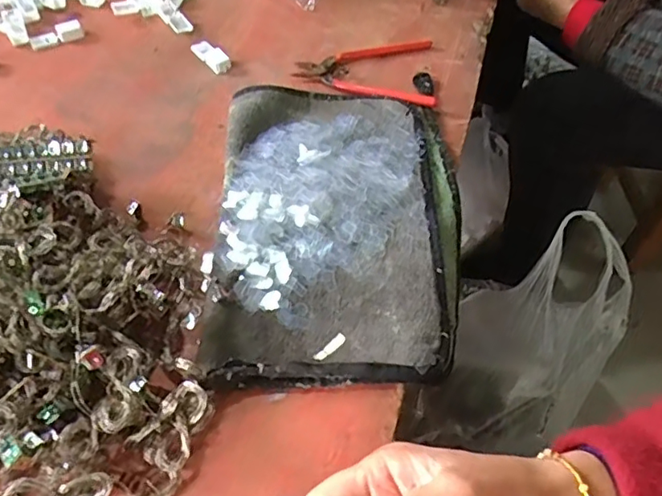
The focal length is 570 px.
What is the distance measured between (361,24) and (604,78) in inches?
12.06

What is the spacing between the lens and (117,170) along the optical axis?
0.492 m

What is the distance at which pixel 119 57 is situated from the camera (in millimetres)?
590

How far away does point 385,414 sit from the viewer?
1.177ft

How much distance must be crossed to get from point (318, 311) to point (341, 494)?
15.8 centimetres

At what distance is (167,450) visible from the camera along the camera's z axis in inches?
13.23

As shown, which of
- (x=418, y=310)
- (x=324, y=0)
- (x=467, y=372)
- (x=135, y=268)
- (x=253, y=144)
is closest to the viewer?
(x=135, y=268)

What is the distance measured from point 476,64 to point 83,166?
1.284 ft

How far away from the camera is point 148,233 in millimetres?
450

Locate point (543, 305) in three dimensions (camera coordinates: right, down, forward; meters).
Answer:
(0.251, 0.068, 0.669)

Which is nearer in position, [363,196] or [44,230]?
[44,230]

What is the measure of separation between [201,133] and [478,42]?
315 mm

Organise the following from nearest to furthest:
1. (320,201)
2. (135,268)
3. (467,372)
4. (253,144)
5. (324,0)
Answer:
(135,268) → (320,201) → (253,144) → (324,0) → (467,372)

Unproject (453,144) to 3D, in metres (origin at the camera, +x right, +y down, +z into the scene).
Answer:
(0.111, -0.094, 0.514)

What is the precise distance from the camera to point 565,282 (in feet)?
3.589

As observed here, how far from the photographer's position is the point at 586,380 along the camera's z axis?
75.9 cm

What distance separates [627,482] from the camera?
0.854ft

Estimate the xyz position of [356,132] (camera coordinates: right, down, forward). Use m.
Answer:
(0.023, -0.104, 0.505)

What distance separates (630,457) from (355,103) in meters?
0.373

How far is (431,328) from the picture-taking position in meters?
0.392

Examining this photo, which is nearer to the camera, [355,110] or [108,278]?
[108,278]

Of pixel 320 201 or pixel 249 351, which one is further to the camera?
pixel 320 201

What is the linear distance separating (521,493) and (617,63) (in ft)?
2.023
